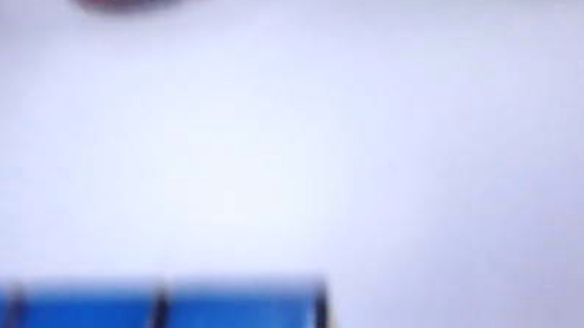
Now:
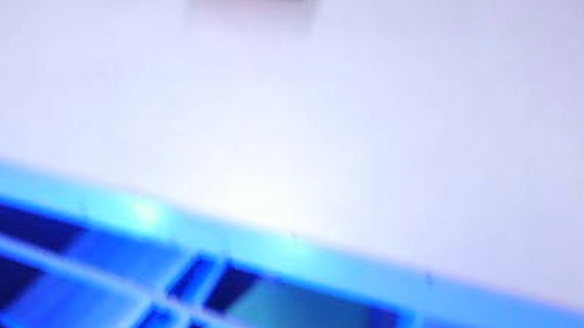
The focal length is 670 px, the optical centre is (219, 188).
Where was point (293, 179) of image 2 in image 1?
out of view
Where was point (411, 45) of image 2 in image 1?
out of view
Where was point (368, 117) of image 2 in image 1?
out of view
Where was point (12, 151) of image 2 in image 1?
out of view
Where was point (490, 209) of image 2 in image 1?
out of view
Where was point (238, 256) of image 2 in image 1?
out of view
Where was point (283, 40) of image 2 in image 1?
out of view
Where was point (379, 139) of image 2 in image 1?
out of view
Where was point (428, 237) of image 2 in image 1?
out of view
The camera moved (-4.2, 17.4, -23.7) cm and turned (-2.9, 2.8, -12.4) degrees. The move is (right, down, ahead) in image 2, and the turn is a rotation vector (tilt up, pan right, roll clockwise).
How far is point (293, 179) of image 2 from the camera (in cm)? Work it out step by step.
In image 1: out of view, so can't triangulate
Estimated depth ≈ 24.7 cm
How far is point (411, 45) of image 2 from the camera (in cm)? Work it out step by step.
In image 1: out of view, so can't triangulate
Estimated depth ≈ 29.9 cm
